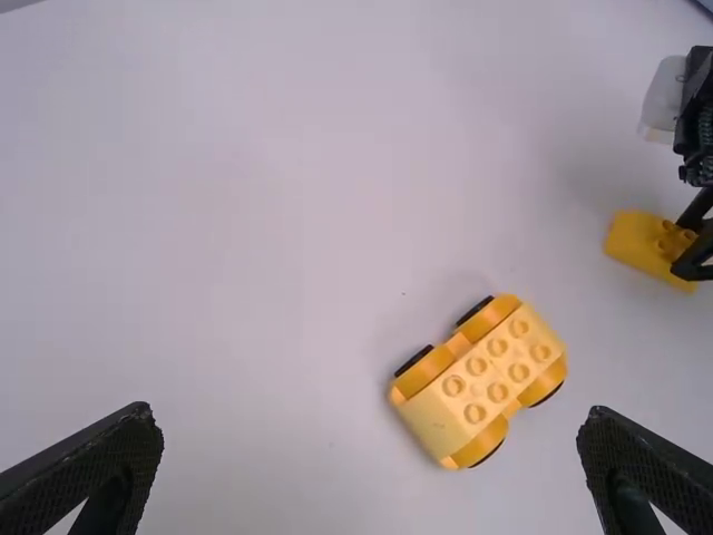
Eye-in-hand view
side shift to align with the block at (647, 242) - 183 millimeters to the right
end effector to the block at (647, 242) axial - 190 millimeters
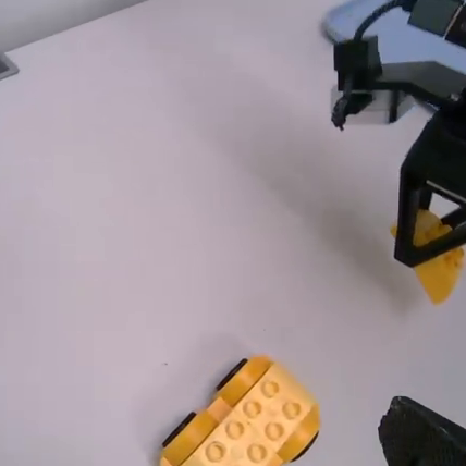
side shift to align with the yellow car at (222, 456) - 25 millimeters to the right
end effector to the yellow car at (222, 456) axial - 81 millimeters
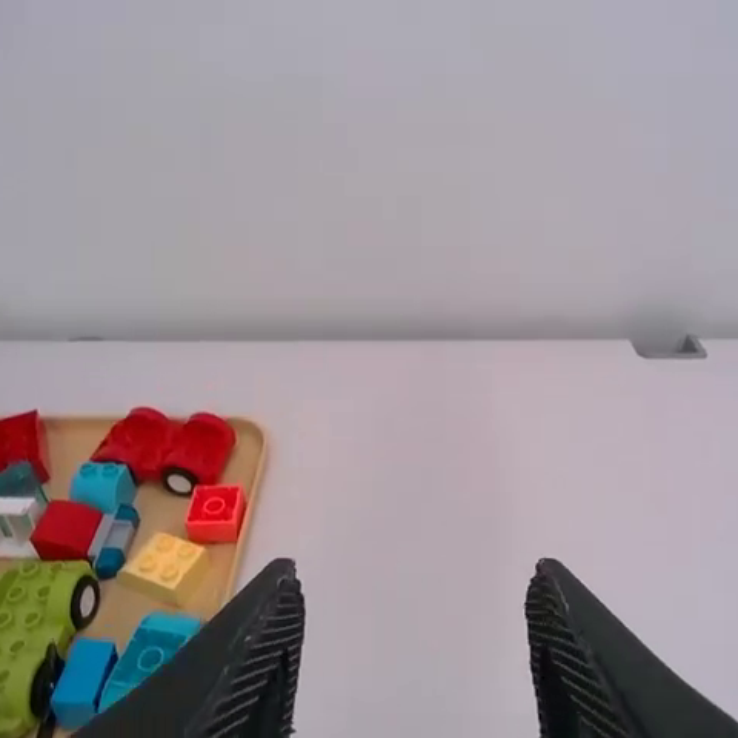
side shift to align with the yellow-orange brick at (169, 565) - 144 millimeters to the left
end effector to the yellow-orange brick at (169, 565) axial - 201 millimeters
